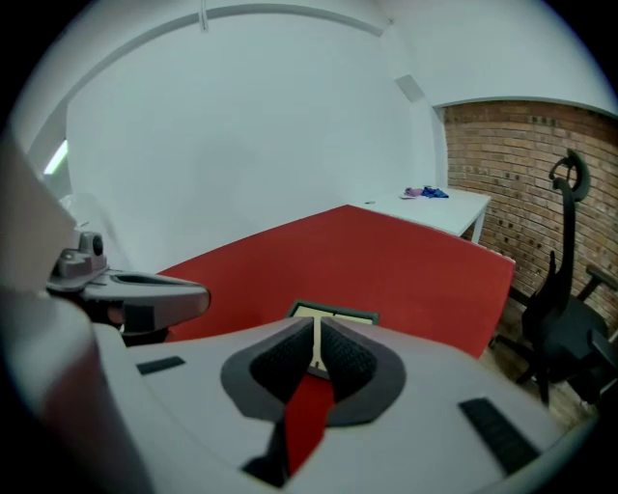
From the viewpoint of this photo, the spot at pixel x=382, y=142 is 794 mm away.
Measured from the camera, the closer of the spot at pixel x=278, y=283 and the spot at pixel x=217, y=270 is the spot at pixel x=278, y=283.
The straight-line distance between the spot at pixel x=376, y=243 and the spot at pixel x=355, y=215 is 281 mm.
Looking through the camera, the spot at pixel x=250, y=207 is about 671 mm away.
